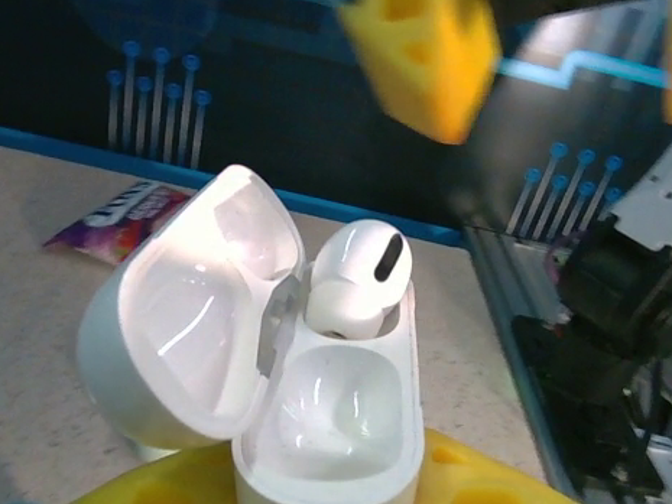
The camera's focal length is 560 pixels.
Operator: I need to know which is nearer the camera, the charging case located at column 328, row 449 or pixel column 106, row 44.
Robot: The charging case located at column 328, row 449.
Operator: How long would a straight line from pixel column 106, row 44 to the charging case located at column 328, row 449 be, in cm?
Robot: 71.8 cm.
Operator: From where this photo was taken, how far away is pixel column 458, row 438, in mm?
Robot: 407 mm.
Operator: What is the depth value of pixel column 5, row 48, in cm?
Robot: 67.5 cm.
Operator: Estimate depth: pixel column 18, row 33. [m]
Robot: 0.667 m.
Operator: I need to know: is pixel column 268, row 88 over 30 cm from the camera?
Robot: Yes.
